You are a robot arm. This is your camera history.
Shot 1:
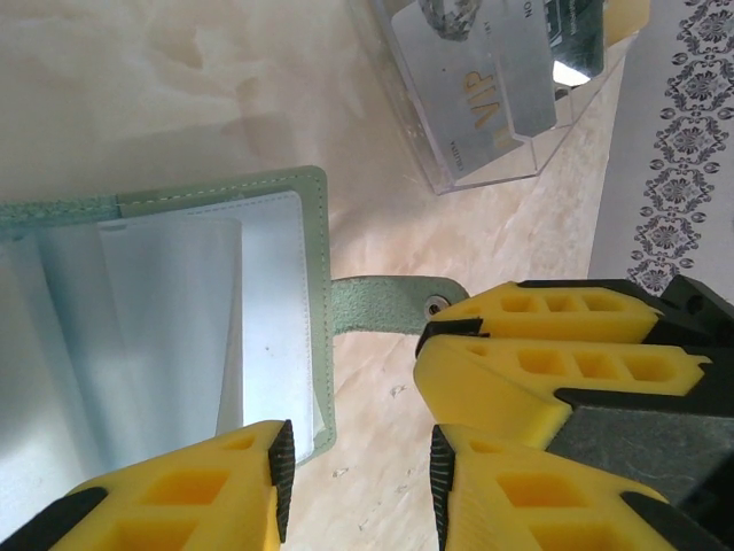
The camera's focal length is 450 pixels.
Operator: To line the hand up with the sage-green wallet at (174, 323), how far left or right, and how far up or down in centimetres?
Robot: Left by 5 cm and up by 1 cm.
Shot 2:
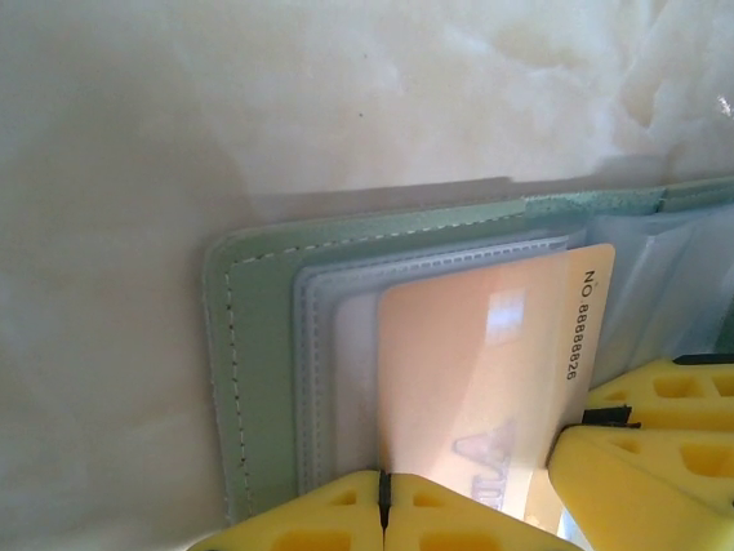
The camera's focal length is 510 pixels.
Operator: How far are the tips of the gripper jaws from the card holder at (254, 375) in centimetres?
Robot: Roughly 4 cm.
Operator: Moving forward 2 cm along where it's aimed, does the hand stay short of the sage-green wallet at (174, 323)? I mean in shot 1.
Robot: Yes.
